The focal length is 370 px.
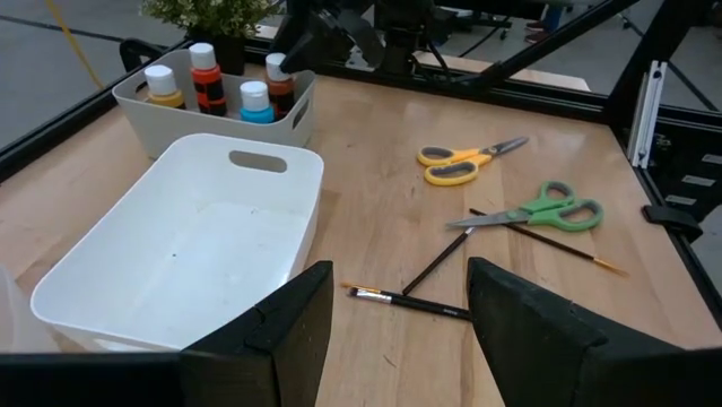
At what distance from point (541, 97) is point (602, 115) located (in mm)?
98

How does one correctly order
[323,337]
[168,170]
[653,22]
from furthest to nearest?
[653,22] > [168,170] > [323,337]

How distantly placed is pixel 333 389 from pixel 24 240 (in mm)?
317

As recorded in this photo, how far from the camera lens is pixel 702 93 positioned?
250.4 cm

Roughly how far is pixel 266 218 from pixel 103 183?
0.628 feet

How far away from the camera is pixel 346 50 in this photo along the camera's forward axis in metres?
0.398

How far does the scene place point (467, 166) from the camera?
18.22 inches

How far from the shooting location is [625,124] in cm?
56.3

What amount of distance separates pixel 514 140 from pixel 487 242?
0.210 m

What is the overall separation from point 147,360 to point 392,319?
28.8 centimetres

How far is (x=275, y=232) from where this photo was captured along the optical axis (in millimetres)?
362

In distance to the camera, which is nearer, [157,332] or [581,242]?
[157,332]

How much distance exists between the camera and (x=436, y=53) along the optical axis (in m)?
0.610

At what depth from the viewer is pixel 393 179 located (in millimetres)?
443

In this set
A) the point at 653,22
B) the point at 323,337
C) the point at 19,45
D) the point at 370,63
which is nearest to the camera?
the point at 323,337

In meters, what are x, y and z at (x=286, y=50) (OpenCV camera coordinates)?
(-0.087, -0.179, 0.429)

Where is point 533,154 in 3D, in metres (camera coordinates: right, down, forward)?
(0.240, -0.068, 0.505)

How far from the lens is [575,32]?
508 mm

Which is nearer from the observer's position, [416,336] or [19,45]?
[416,336]

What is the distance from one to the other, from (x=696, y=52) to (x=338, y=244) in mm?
4303

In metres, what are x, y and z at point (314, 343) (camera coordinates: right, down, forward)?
(-0.010, 0.032, 0.082)

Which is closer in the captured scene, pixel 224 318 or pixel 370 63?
pixel 224 318

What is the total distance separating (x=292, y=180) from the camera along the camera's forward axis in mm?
354
